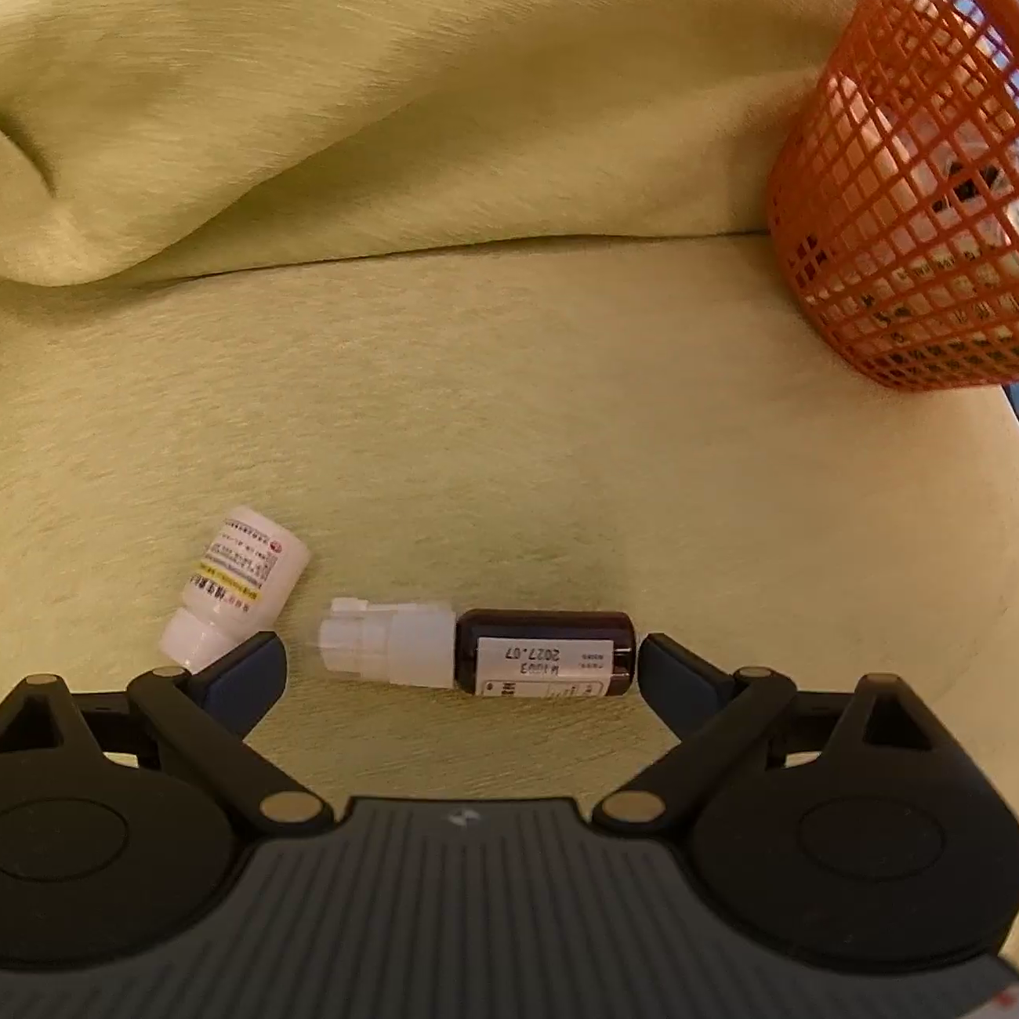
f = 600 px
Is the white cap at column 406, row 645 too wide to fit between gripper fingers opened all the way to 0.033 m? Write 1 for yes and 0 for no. 0
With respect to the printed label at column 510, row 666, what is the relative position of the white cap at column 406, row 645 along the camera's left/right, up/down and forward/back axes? left 0.026 m, up 0.004 m, forward 0.008 m
